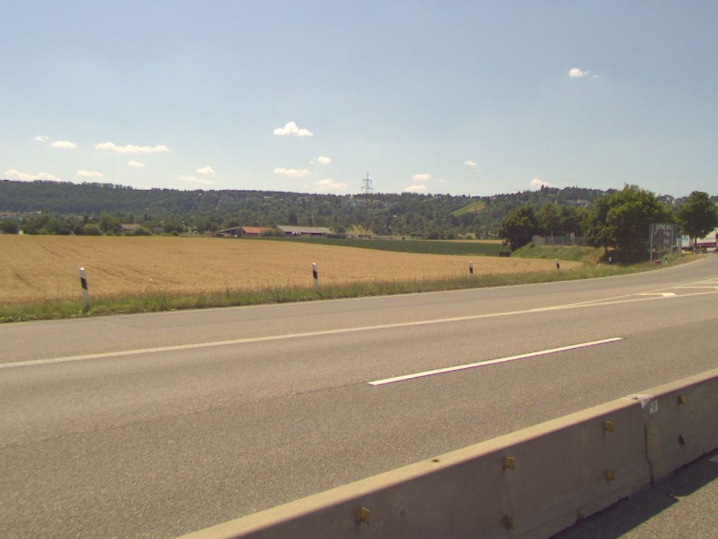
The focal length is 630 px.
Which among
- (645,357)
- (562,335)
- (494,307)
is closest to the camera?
(645,357)

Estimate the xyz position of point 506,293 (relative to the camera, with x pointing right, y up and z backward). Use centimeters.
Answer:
(493, -76, -2123)

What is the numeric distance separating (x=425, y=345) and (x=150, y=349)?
4176 mm

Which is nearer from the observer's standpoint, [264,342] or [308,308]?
[264,342]

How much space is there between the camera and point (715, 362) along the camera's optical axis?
855 centimetres

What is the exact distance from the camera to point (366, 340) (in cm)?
1030

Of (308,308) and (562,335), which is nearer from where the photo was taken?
(562,335)

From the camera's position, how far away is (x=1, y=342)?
970cm

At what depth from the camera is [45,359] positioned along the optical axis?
8327mm

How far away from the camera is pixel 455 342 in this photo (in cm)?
1022

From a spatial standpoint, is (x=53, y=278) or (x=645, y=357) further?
(x=53, y=278)

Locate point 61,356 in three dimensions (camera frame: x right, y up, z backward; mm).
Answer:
(-4091, -1150, -8569)

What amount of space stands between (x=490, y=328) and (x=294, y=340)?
390 centimetres

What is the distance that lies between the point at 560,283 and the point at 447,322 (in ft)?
52.6

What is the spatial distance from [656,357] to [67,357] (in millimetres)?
8112

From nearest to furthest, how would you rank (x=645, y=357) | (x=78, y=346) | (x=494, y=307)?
(x=645, y=357)
(x=78, y=346)
(x=494, y=307)

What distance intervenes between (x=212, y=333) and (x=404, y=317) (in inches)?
180

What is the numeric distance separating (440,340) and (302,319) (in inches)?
148

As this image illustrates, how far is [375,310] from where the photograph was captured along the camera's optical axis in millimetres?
15131

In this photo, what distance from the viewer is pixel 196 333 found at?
35.8 feet

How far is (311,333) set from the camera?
11.1m

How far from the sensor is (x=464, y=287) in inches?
949

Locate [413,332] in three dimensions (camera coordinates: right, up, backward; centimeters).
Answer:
(98, -108, -1133)
